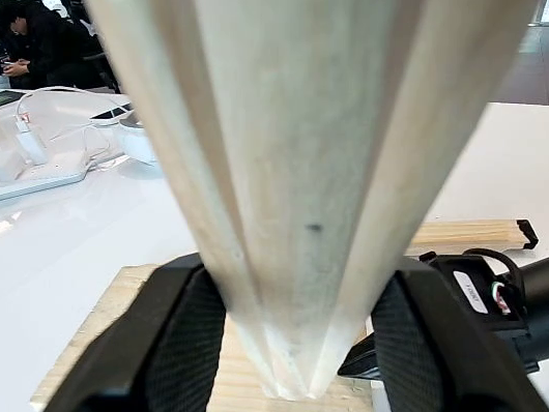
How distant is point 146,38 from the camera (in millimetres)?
40

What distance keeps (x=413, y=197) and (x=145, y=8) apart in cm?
4.5

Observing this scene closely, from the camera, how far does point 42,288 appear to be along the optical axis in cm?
34.1

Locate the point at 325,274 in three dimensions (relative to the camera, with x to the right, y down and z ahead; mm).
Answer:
(11, 14, 64)

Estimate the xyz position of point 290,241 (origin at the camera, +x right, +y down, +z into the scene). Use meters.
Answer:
(0.003, 0.007, 0.058)

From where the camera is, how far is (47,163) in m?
0.56

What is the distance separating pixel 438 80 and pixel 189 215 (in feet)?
0.15

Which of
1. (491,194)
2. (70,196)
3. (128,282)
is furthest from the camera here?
(70,196)

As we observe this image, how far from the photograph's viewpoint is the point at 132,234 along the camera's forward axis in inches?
15.61

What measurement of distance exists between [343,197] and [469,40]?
25mm

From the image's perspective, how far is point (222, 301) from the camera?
0.275ft

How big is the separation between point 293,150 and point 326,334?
61mm

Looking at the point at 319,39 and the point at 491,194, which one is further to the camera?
the point at 491,194

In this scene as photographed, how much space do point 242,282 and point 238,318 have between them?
23 millimetres

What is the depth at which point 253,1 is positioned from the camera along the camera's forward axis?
0.114 feet

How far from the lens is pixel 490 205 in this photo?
0.36 metres

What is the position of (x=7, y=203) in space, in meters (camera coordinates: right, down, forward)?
(-0.410, -0.002, 0.511)

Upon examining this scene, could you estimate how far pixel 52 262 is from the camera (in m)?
0.37

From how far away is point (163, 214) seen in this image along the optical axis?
1.387ft

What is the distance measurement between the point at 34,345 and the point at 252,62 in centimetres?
35.0

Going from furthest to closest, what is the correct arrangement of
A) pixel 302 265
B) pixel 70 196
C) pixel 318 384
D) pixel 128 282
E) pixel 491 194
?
pixel 70 196, pixel 491 194, pixel 128 282, pixel 318 384, pixel 302 265

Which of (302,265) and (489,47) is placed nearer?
(489,47)

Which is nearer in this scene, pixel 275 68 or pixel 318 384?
pixel 275 68
